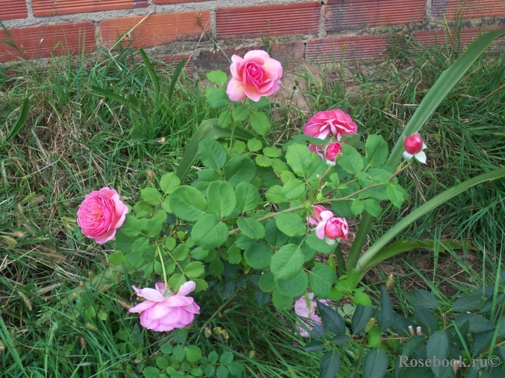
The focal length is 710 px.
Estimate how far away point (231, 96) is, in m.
1.02
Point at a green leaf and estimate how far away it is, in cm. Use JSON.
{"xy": [438, 348], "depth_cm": 91.2}
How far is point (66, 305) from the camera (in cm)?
114.4
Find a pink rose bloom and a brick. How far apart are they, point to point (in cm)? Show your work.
Pink rose bloom: pixel (166, 307), depth ≈ 94.2 cm
Brick: pixel (156, 29), depth ≈ 144.9 cm
Offset in the image plane ≈ 49.2 cm
Depth offset = 144.9 − 94.2 = 50.7 cm
Total distance = √(offset in the image plane² + depth offset²) = √(49.2² + 50.7²) = 70.6 cm
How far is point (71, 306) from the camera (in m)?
1.10
